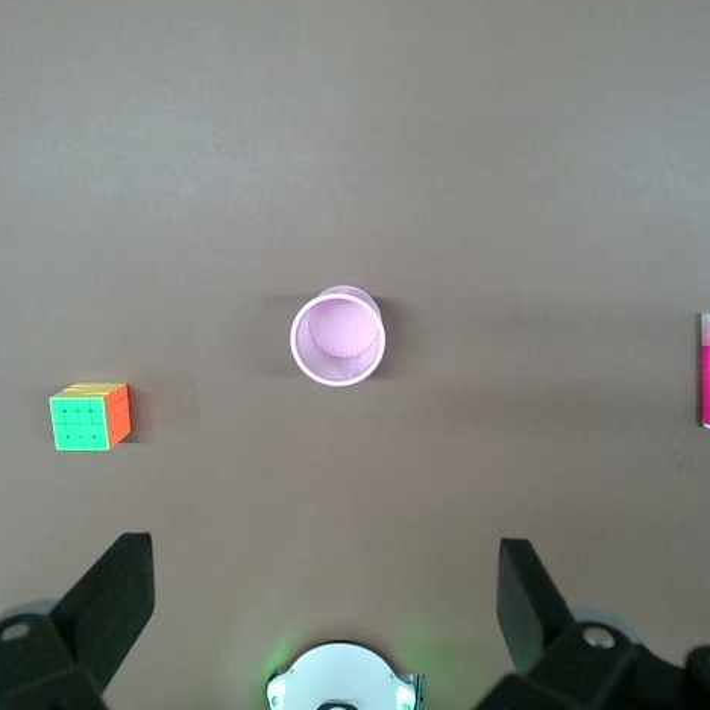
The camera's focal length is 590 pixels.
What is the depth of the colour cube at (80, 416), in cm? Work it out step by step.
Physical span ≈ 8.0 cm
Edge pixels: (52, 416), (129, 416)
Span in pixels = 129 - 52 = 77 px
Depth = focal length * physical span / span in pixels = 590 * 8.0 / 77 = 61.3 cm
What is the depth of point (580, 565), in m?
0.709
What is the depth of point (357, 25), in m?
0.593
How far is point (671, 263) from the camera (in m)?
0.631
